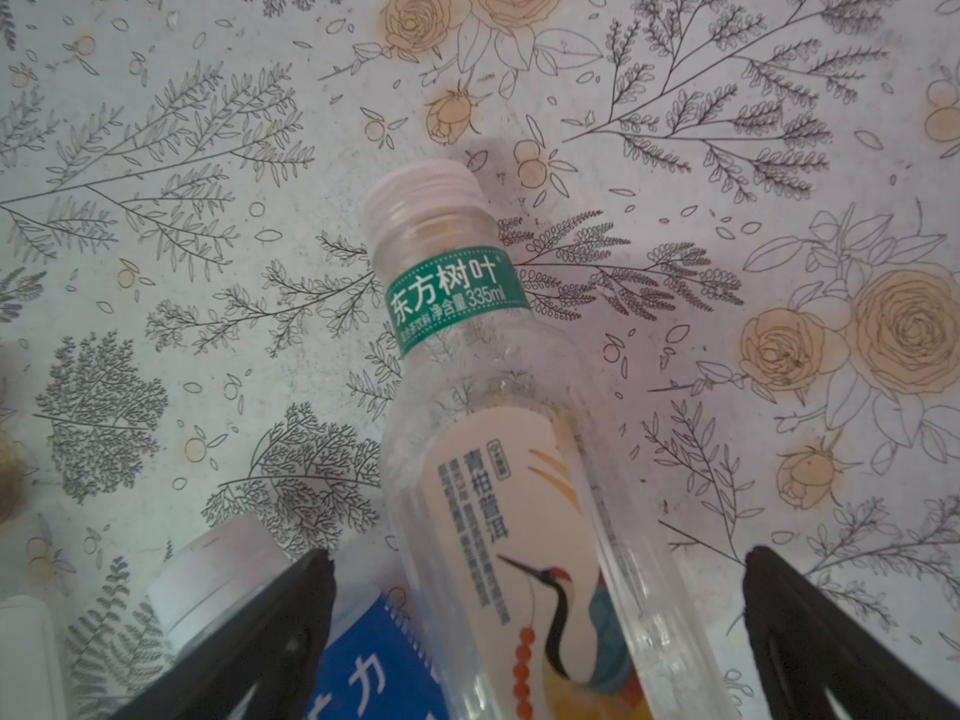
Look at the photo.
you're the gripper. is the blue-labelled bottle at (375,672) less than 3 inches from your fingertips? Reply YES or NO.

YES.

